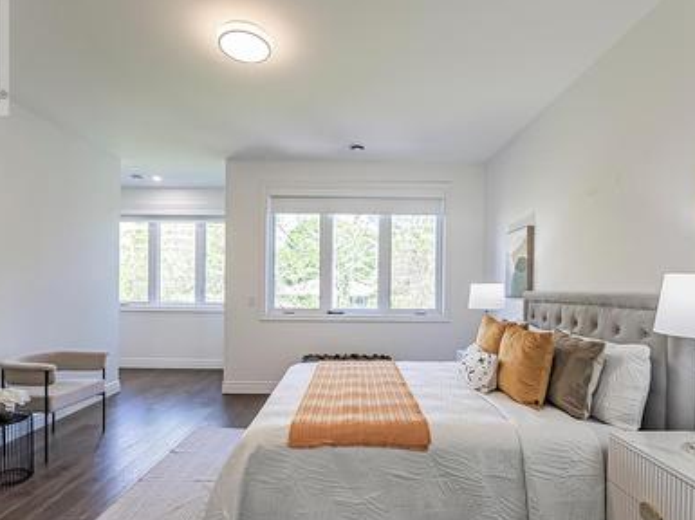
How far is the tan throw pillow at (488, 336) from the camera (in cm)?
286.5
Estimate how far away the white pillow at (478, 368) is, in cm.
247.3
